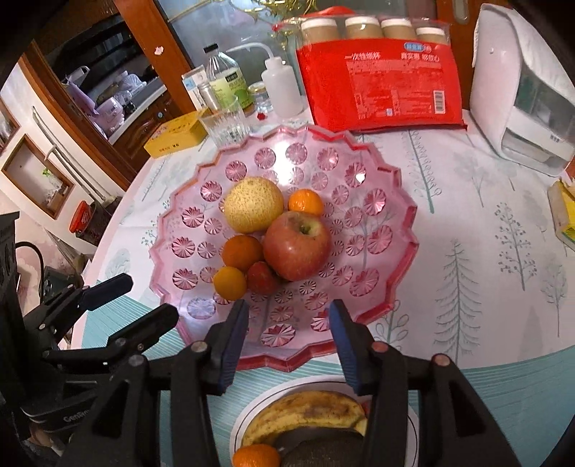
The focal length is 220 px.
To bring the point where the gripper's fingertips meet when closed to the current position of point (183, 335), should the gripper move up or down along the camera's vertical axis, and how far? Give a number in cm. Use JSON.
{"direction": "down", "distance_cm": 3.9}

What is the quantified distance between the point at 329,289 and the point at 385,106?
27.9cm

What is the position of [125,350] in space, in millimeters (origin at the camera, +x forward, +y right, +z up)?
(85, -88, -56)

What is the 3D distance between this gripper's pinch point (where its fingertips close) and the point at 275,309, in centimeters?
7.9

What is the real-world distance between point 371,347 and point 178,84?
0.707 meters

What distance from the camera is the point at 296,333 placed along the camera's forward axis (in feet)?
0.546

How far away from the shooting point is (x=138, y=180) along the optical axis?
0.453m

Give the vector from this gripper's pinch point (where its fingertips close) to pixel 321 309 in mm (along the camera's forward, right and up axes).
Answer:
(52, 27, -16)

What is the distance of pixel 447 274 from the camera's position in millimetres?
192

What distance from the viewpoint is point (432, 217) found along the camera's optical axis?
22.5cm

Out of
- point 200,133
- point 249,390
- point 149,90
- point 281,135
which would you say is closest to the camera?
point 249,390

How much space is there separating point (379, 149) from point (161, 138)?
1.586 feet

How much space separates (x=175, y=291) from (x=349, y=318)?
0.586 feet

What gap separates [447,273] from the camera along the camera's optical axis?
19.2cm

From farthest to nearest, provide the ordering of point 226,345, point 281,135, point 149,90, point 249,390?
point 149,90
point 281,135
point 249,390
point 226,345

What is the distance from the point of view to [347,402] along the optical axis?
0.142m

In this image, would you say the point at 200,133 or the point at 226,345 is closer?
the point at 226,345

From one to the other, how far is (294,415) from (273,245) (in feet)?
0.505

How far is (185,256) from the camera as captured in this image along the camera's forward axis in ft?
0.777

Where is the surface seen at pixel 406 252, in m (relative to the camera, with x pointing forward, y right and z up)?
(0.150, 0.090, -0.004)

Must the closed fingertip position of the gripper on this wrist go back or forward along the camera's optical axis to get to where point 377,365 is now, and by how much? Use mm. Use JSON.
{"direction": "back", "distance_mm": 60}

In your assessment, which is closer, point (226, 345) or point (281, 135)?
point (226, 345)

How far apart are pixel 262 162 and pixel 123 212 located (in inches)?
14.96

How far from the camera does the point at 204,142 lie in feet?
1.404

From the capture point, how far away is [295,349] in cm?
14.7

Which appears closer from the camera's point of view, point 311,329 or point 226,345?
point 226,345

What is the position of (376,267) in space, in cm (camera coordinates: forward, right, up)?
(17.2, 7.3, -1.7)
